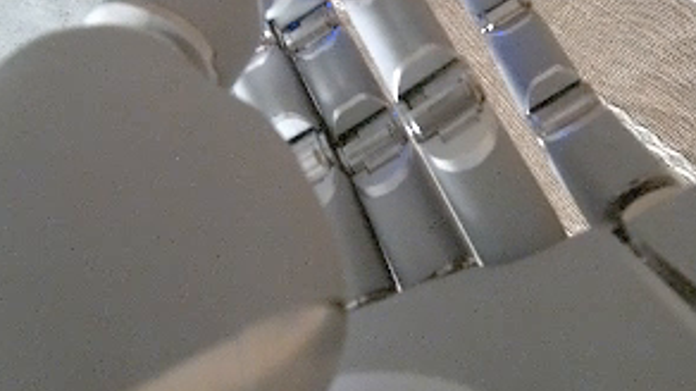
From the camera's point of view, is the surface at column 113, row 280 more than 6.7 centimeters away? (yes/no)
No
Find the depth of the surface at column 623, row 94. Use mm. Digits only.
440
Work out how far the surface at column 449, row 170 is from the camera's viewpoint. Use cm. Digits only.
10.2
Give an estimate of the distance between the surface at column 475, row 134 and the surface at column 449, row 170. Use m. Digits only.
0.008
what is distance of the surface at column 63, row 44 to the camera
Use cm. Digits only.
6.0
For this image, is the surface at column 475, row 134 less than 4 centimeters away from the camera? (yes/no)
No
